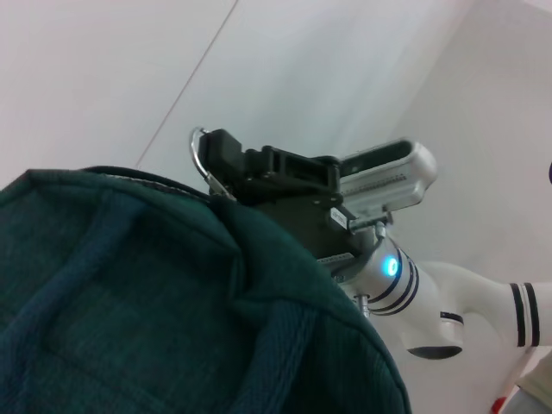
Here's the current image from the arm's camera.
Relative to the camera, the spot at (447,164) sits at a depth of one hundred sixty-eight centimetres.
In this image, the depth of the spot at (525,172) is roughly one hundred sixty-four centimetres.
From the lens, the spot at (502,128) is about one hundred sixty-six centimetres away.
